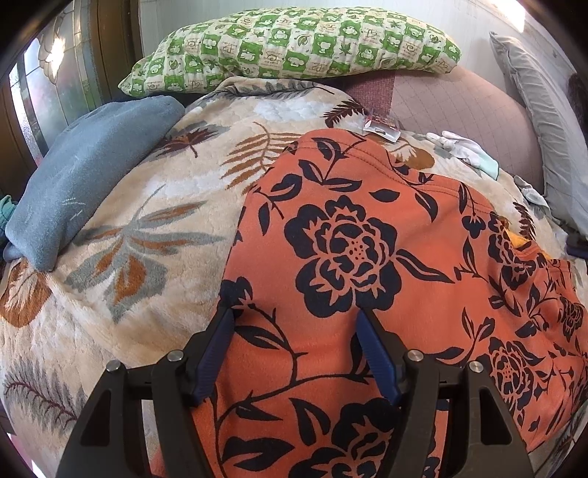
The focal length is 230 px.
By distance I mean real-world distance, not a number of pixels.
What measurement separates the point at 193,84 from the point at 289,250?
384 millimetres

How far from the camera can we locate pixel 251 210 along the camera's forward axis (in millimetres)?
131

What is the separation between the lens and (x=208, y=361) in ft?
0.243

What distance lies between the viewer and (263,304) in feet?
0.362

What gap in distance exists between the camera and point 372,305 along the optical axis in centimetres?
11.3

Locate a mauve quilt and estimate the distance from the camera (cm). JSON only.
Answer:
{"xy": [459, 107], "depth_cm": 29.1}

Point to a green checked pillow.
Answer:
(294, 48)

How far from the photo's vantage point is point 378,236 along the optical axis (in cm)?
13.0

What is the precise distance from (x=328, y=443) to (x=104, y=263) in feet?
0.684

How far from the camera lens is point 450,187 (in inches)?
5.90

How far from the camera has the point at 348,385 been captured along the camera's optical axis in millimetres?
92

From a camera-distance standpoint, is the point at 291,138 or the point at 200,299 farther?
the point at 291,138

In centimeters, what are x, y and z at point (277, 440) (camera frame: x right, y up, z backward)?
(-0.7, -8.6, -7.6)

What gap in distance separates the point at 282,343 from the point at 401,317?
2.57 inches

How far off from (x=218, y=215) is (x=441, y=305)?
178mm

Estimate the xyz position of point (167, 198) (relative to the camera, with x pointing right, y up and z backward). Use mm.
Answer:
(-124, 54, -194)

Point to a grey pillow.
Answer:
(537, 110)

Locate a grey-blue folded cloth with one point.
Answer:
(85, 173)

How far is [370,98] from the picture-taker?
35.5 centimetres

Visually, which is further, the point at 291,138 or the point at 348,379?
the point at 291,138

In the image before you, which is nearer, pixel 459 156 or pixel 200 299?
pixel 200 299

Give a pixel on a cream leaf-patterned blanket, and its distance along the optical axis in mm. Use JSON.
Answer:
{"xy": [147, 228], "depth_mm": 170}
